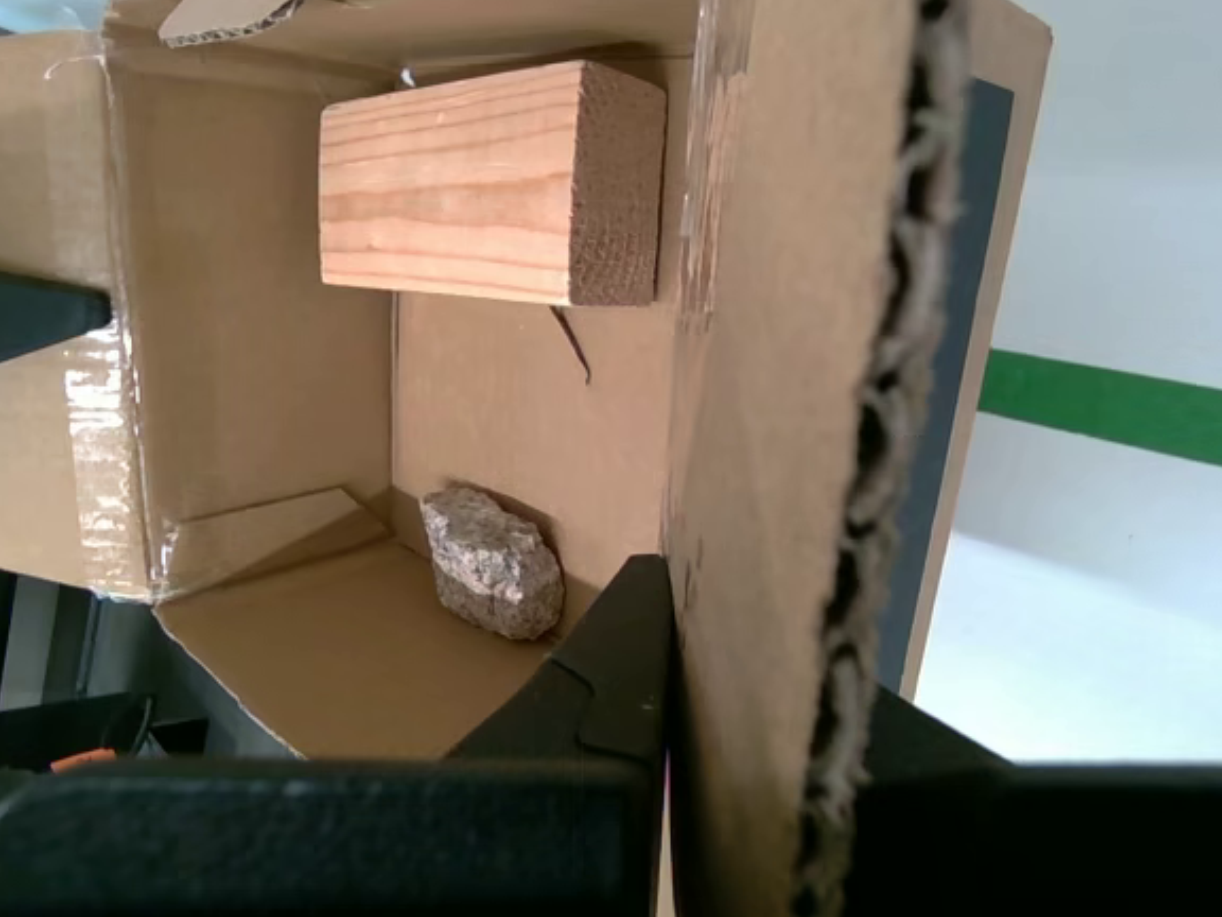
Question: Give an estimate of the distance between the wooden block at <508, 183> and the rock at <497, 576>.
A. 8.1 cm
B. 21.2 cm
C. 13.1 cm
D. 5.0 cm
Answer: C.

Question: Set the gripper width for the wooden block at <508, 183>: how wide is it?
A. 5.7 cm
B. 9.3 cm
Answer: A.

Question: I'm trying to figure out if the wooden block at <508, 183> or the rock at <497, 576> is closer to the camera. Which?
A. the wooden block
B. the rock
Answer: A.

